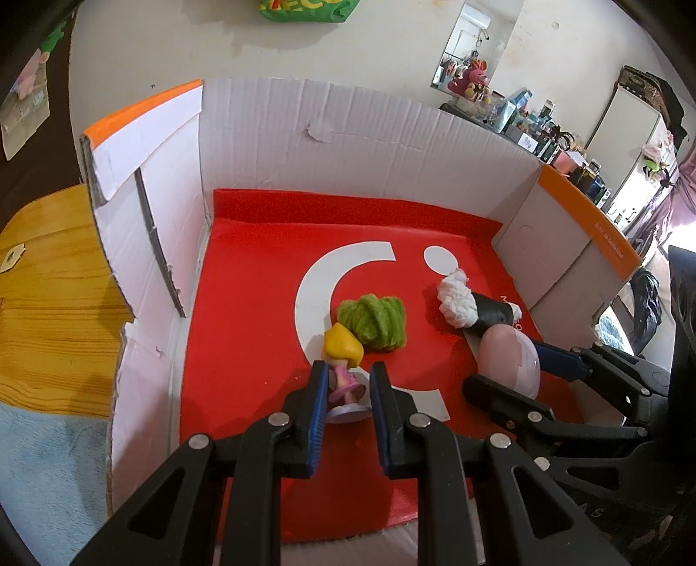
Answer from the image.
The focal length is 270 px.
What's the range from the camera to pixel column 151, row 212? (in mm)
About 82 millimeters from the camera.
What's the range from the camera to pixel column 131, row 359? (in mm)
About 71 millimeters from the camera.
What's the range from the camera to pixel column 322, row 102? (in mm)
About 130 millimeters from the camera.
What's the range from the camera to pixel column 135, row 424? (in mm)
About 65 millimeters from the camera.
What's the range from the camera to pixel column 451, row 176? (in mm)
About 185 millimeters from the camera.
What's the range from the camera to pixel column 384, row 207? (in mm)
About 198 millimeters from the camera.
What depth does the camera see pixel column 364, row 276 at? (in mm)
Somewhere near 178 millimeters.
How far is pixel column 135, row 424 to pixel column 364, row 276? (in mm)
Roughly 155 millimeters.
